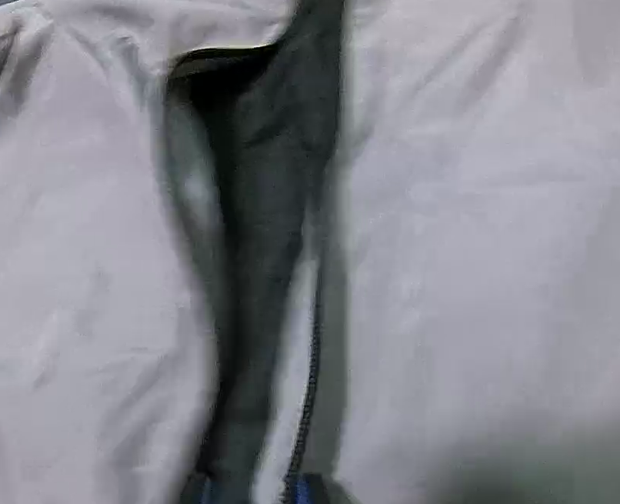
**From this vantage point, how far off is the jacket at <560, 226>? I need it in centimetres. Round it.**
13 cm

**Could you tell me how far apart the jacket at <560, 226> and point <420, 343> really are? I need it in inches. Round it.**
2 in

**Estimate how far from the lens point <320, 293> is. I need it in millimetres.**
146 mm

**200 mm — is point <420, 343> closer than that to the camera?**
yes

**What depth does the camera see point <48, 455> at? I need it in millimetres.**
147 mm

